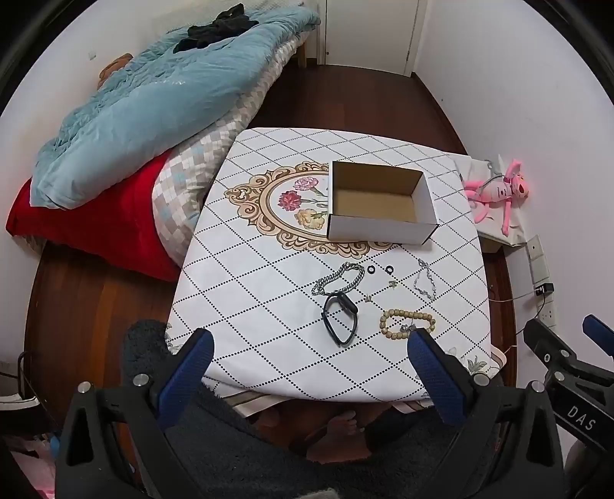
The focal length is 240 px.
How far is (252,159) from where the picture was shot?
48.2 cm

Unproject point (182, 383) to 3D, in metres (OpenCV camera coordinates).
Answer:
(-0.049, 0.048, 0.073)

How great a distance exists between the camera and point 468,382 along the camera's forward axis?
0.064 m

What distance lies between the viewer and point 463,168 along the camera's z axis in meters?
0.814

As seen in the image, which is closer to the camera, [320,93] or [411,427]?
[411,427]

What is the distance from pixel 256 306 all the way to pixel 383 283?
0.204m

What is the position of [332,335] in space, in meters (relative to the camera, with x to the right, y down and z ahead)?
(0.033, 0.108, 0.329)

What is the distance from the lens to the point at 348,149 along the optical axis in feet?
1.623

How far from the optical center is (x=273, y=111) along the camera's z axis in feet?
4.223

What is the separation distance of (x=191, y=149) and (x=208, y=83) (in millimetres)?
195

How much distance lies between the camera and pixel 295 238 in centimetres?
39.9

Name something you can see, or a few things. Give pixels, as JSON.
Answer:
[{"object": "bed", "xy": [127, 115]}]

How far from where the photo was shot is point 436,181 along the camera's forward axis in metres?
0.461

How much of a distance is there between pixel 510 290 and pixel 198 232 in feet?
3.650

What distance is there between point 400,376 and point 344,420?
1.416 feet

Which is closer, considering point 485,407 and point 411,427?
point 485,407

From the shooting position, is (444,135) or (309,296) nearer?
(309,296)

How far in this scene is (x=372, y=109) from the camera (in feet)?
4.336
